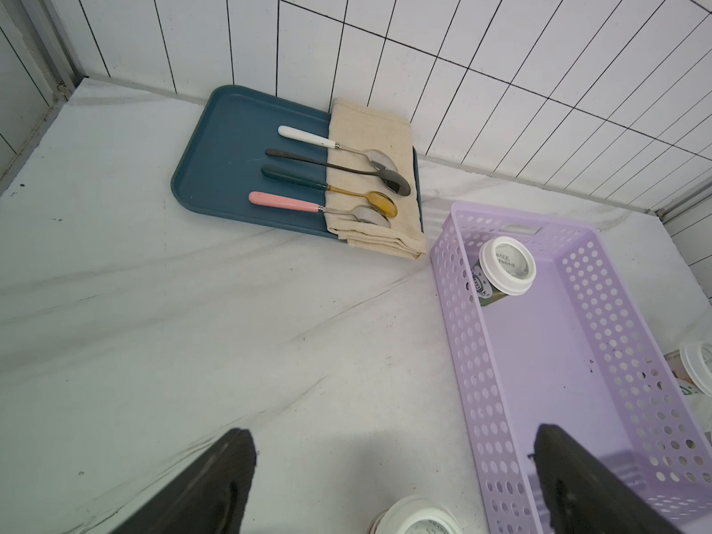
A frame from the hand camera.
Which side of the yogurt cup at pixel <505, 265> do I put my fingers on to slide it closer to the gripper, right or left, in the camera view? Right.
When the gripper slides sideways to push the yogurt cup, which side of the gripper trails, left or right, from the camera's view? Left.
To get the basket at pixel <556, 354> centred in the shot as soon as possible, should the camera turn left or right? Right.
